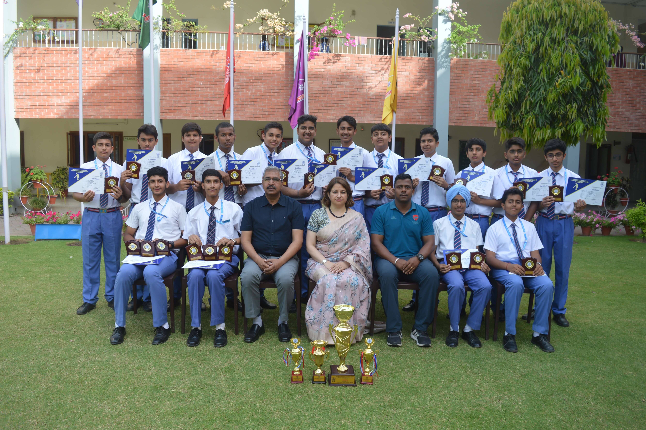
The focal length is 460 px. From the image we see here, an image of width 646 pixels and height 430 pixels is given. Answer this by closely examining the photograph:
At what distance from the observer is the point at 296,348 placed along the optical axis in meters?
3.45

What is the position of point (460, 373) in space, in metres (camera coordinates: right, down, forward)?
(1.11, 1.28, 3.75)

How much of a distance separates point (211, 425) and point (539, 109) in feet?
27.1

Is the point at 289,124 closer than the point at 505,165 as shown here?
No

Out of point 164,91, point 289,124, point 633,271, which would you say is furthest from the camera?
point 289,124

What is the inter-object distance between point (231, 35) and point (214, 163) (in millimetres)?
5455

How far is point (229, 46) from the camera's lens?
9.82 m

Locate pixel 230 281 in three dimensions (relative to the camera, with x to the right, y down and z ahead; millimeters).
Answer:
(-881, 634, 4395)

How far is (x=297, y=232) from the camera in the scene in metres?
4.66

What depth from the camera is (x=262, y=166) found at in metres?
4.98

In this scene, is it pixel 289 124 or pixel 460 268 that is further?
pixel 289 124

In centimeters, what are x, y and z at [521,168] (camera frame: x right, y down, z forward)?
(222, -52, 518)

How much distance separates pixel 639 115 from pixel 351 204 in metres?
13.2

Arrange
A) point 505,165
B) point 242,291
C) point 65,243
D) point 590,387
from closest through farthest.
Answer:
1. point 590,387
2. point 242,291
3. point 505,165
4. point 65,243

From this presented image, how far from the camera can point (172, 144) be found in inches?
638

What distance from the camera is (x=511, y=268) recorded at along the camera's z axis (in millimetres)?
4445

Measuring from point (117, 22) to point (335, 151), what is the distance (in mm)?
9755

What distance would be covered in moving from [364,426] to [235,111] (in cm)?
1099

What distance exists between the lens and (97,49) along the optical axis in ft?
40.6

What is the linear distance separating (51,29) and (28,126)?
505cm

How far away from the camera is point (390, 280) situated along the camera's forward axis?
4383 mm

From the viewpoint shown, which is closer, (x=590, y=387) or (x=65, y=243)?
(x=590, y=387)

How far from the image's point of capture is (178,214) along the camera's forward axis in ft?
15.6
